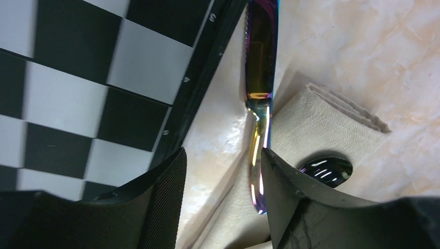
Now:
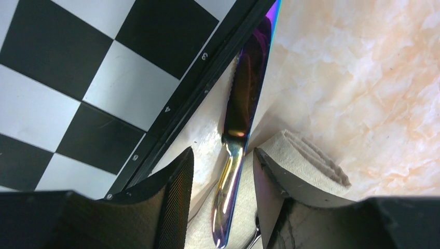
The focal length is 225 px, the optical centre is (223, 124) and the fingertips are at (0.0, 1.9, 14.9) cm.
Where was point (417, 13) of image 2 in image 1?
out of view
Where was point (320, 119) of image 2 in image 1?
[347, 67]
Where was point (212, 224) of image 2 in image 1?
[251, 192]
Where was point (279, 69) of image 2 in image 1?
[293, 19]
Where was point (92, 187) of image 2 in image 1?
[133, 166]
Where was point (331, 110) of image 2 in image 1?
[358, 55]
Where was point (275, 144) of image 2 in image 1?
[301, 100]
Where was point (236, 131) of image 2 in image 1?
[258, 93]
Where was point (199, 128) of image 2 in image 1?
[221, 95]
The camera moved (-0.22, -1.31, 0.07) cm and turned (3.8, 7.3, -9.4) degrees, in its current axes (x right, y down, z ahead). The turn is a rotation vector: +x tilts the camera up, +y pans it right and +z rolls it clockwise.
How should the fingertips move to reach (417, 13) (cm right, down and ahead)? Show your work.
In image 1: out of view, so can't triangulate
Depth ≈ 14.7 cm
Right of the camera = (x − centre x) × depth ÷ focal length = (417 − 223) × 14.7 ÷ 225 = 12.7 cm
Down from the camera = (y − centre y) × depth ÷ focal length = (13 − 124) × 14.7 ÷ 225 = -7.3 cm
Offset = (right, down, depth) − fingertips = (12.7, -7.3, 14.7) − (0.0, 1.9, 14.9) = (12.7, -9.2, -0.2) cm
Between the fingers? no
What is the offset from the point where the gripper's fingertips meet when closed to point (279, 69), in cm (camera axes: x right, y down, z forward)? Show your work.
In image 1: (293, 19)
Lens distortion: small
Without the rotation = (293, 19) rotated by (-3.8, -7.3, 9.4) degrees = (275, 49)
Shift in y = 49 − 69 = -20 px
Pixels from centre = 49 − 124 = -75 px
Depth = (focal length × move down − pixels from centre × move ahead) ÷ shift = (225 × (-1.31) − (-75) × 0.07) ÷ (-20) = (-294.75 − (-5.25)) ÷ (-20) = -289.5 ÷ (-20) = 14.5 cm
Right of the camera = (x − centre x) × depth ÷ focal length = (279 − 223) × 14.5 ÷ 225 = 3.6 cm
Down from the camera = (y − centre y) × depth ÷ focal length = (69 − 124) × 14.5 ÷ 225 = -3.5 cm
Offset = (right, down, depth) − fingertips = (3.6, -3.5, 14.5) − (0.0, 1.9, 14.9) = (3.6, -5.4, -0.4) cm
Between the fingers? no
